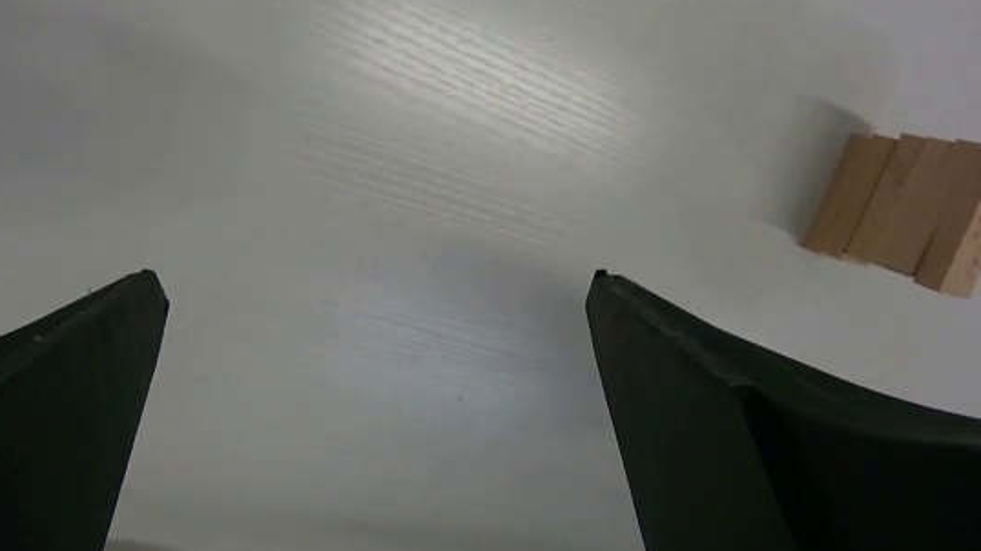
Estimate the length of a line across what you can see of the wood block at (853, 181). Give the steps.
True size ≈ 7.4 cm
Edges: (821, 252), (874, 136)
Size in the image = √((874 - 821)² + (252 - 136)²) = 128 px
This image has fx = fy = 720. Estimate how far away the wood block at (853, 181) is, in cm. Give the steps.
Depth = focal length × true size / size in the image = 720 × 7.4 / 128 = 41.6 cm
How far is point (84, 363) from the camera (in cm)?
11.2
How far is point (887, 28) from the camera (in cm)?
40.9
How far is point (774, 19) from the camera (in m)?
0.385
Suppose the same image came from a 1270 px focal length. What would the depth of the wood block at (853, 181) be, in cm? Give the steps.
Depth = focal length × true size / size in the image = 1270 × 7.4 / 128 = 73.4 cm
